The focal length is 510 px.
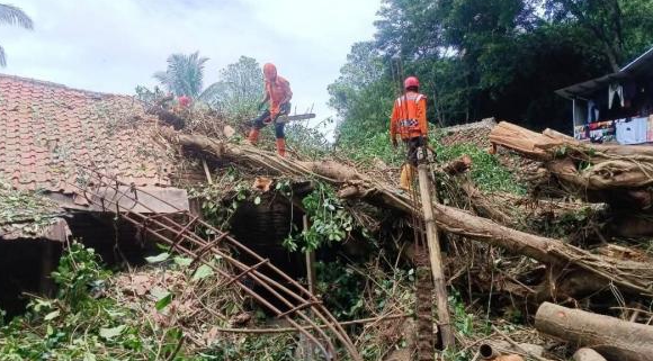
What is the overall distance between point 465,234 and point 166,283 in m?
3.14

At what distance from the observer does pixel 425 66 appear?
19378 millimetres

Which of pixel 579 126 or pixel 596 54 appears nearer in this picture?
pixel 579 126

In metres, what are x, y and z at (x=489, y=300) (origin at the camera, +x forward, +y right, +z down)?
(5.66, 1.79, 1.32)

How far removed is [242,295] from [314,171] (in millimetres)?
1690

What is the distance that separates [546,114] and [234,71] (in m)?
17.5

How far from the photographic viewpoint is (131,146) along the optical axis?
7338mm

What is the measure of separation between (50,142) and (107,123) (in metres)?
1.35

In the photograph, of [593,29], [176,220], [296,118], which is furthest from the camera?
[593,29]

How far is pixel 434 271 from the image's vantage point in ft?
16.4

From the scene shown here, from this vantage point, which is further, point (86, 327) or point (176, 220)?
point (176, 220)

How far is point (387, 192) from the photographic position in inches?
226

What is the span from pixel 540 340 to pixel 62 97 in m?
8.72

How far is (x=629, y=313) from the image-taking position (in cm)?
503

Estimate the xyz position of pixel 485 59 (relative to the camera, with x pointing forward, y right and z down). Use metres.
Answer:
(17.42, 5.40, -4.12)

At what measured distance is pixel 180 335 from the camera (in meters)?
3.35

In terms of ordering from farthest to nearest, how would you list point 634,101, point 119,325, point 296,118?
1. point 634,101
2. point 296,118
3. point 119,325

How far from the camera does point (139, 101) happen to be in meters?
9.67

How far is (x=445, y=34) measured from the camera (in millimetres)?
19143

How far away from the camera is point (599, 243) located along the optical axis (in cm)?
609

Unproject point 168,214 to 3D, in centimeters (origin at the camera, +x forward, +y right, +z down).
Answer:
(570, -176, 38)

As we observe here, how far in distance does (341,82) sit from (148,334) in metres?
20.8
